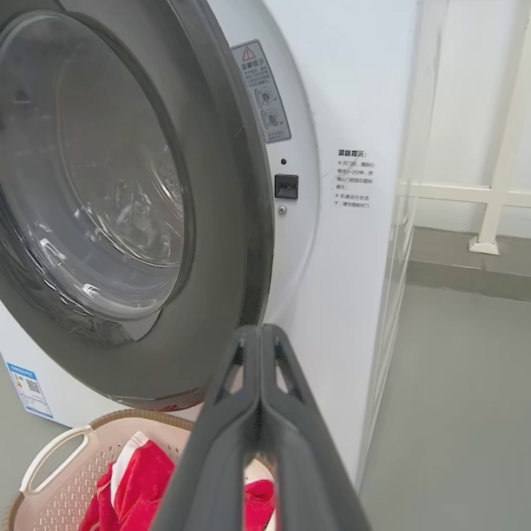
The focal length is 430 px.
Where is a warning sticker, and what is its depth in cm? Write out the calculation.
Location: (265, 91)
Endpoints: (244, 42), (281, 140)
Size in the image = √((281 - 244)² + (140 - 42)²) = 105 px
Physical size ≈ 8.7 cm
Depth = focal length × physical size / size in the image = 430 × 8.7 / 105 = 35.6 cm
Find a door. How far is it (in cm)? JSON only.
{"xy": [81, 181], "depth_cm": 55.7}
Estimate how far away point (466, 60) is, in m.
1.135
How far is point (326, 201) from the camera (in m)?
0.377
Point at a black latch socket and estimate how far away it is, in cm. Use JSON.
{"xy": [285, 186], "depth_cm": 40.8}
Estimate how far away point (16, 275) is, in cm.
56.5
